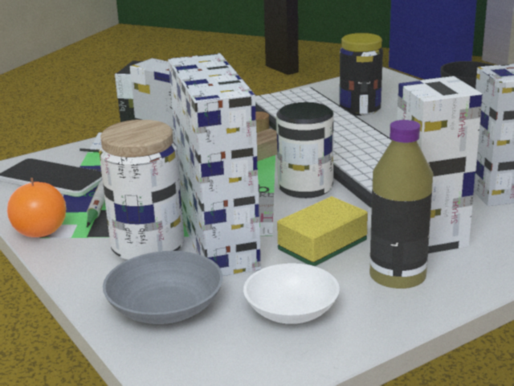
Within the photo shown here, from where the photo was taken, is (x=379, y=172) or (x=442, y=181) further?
(x=442, y=181)

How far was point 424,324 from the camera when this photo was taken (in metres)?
0.822

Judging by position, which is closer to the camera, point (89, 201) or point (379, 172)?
point (379, 172)

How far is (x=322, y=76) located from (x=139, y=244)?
3.182m

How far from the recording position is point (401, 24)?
395.9 cm

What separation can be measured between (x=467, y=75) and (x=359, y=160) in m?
0.254

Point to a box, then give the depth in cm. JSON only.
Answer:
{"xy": [217, 161], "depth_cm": 85.5}

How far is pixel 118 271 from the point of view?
0.878 m

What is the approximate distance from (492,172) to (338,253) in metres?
0.234

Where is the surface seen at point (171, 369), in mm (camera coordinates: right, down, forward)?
(-80, 164, 770)

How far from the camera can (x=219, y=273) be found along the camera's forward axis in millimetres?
861

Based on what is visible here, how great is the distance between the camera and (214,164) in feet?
2.808

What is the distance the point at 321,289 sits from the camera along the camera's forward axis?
86.3 cm

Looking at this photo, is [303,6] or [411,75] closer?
[411,75]

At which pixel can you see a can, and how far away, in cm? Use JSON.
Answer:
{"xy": [305, 149], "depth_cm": 105.1}

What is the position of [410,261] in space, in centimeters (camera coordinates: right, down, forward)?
(16.1, 7.2, 86.9)

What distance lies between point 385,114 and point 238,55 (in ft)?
10.177

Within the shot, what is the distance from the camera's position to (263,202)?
1.078 metres

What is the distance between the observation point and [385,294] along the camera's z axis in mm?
873
